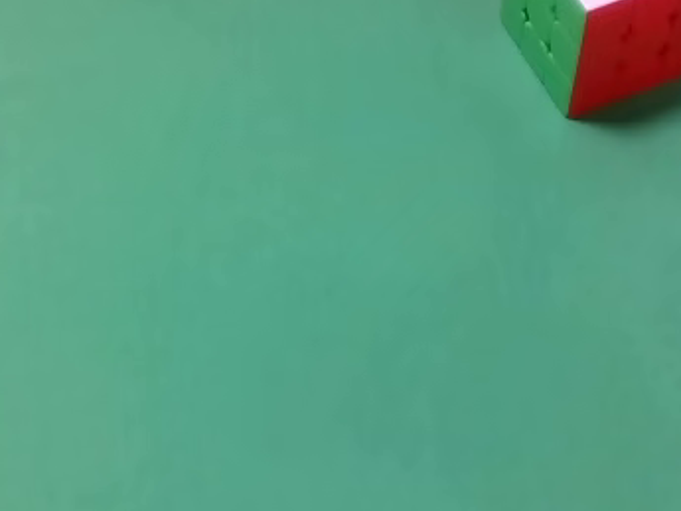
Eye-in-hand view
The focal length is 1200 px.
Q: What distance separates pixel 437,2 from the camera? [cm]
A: Pixel 437,2 sits about 46.8 cm away.
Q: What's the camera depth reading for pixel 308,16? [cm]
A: Depth: 46.6 cm.
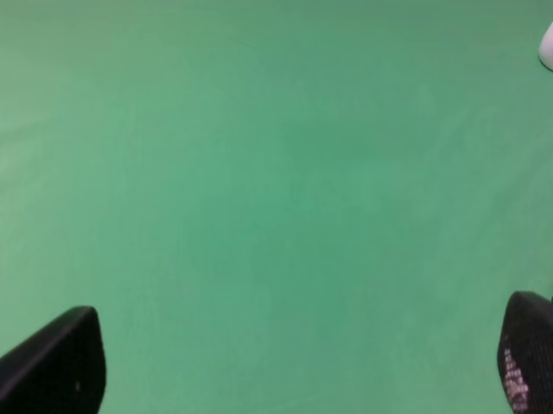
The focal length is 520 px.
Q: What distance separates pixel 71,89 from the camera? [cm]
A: Pixel 71,89 sits about 45.5 cm away.
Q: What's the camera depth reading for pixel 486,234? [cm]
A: Depth: 39.4 cm.
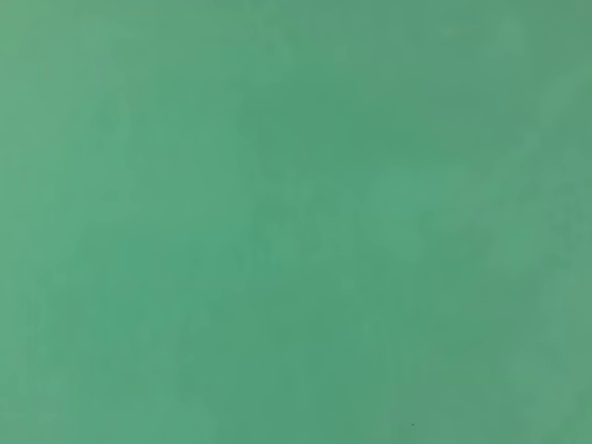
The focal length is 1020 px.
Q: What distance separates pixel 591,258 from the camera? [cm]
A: Pixel 591,258 sits about 41.3 cm away.
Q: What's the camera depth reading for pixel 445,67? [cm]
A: Depth: 46.1 cm.
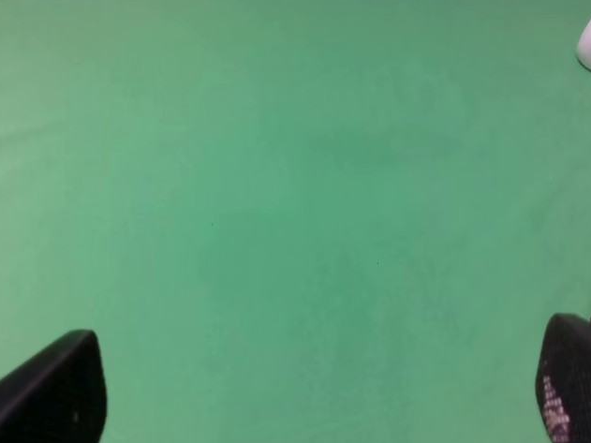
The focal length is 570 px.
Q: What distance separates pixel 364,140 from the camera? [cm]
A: Pixel 364,140 sits about 44.0 cm away.
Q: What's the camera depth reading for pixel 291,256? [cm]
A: Depth: 38.5 cm.
